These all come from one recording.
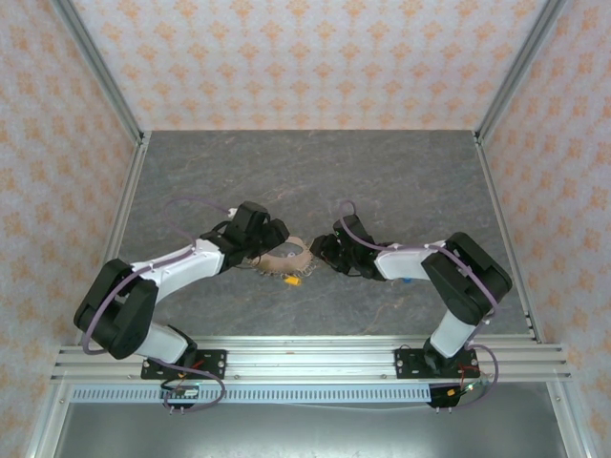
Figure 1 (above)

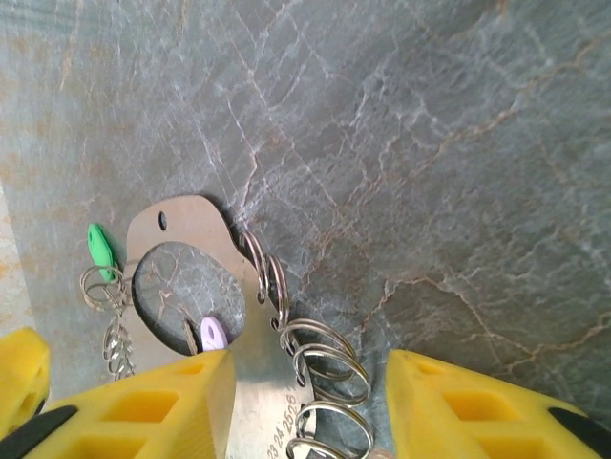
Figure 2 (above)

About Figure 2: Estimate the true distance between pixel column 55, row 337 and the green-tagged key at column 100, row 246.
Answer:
about 26.5 centimetres
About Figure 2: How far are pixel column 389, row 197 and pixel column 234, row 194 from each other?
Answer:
about 6.2 centimetres
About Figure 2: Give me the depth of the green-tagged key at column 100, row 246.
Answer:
about 23.2 centimetres
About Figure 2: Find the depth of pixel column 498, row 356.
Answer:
about 7.6 centimetres
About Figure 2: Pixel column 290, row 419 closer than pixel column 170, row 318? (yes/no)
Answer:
yes
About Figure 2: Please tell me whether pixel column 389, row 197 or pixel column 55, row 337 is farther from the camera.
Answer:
pixel column 55, row 337
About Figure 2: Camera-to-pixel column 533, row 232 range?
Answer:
about 6.8 centimetres
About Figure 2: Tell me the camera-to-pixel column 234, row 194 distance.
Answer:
about 13.0 centimetres
